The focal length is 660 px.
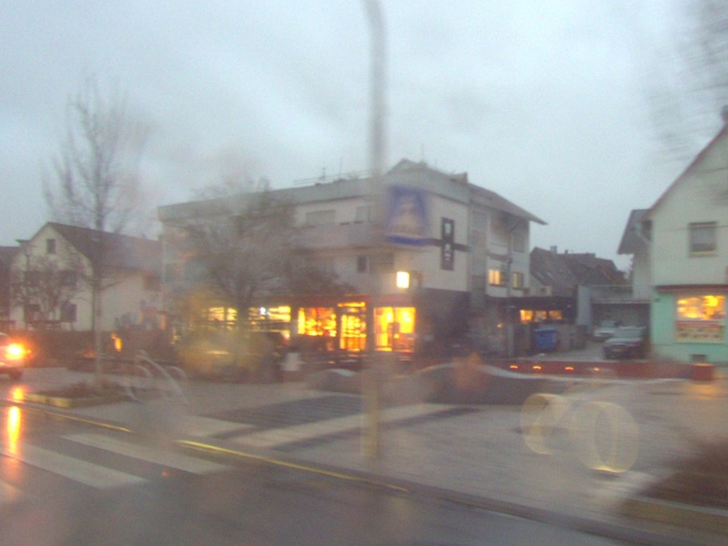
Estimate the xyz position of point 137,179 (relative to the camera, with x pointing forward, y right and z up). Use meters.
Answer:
(15.70, -4.97, 2.00)

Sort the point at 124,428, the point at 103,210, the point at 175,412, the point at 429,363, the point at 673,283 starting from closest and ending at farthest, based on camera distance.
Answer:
the point at 124,428, the point at 175,412, the point at 103,210, the point at 429,363, the point at 673,283

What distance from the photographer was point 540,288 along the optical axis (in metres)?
55.9

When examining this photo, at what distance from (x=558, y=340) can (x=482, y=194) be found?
2962 cm

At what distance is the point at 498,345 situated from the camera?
32252mm

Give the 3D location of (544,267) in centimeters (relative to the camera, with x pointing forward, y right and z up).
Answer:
(7515, 2105, 59)

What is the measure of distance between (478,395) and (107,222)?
867cm

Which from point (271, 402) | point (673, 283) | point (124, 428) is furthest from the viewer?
point (673, 283)

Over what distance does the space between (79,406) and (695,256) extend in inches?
953

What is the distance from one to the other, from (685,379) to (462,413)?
36.4 ft

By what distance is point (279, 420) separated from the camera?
11.1 meters

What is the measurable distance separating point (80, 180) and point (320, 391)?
681 centimetres

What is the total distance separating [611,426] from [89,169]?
1227 centimetres

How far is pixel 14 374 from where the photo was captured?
68.3 feet

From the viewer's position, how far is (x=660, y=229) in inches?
1101

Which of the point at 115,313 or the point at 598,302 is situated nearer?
the point at 598,302

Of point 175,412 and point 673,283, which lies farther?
point 673,283

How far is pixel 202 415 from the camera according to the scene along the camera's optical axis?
12.1 meters

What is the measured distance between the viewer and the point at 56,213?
15633 mm

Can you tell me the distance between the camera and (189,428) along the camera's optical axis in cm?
1094

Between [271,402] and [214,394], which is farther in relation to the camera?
[214,394]

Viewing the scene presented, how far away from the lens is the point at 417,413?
11.1 meters

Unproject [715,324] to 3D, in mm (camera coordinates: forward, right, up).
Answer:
(26460, 14960, -2116)
